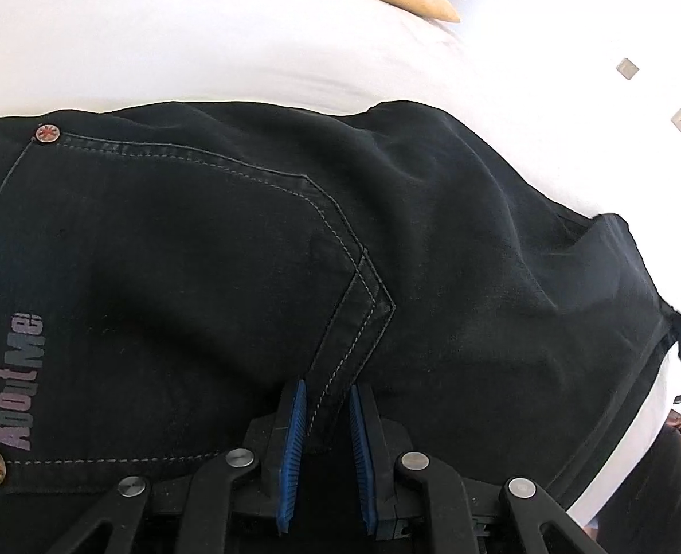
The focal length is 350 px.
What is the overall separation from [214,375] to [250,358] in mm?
14

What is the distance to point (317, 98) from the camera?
0.29 m

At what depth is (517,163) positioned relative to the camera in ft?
1.35

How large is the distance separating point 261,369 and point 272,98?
0.23 metres

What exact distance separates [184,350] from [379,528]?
0.276ft

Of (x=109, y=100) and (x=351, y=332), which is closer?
(x=351, y=332)

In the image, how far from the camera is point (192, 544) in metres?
0.04

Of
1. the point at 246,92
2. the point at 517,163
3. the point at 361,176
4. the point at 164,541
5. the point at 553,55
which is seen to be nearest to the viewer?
the point at 164,541

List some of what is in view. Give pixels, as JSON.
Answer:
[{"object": "white bed", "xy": [164, 41]}]

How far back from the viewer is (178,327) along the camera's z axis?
108 mm

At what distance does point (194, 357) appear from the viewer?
11.1 cm

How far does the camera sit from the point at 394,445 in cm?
8.4

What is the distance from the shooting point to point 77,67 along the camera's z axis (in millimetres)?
190

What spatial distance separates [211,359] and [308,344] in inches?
1.40

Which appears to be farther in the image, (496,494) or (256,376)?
(256,376)

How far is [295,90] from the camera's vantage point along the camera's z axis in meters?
0.28

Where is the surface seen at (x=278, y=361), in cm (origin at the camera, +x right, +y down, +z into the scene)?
(-2.2, 3.0, 12.2)

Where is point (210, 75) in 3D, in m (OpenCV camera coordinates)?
(-0.107, -0.172, 0.248)
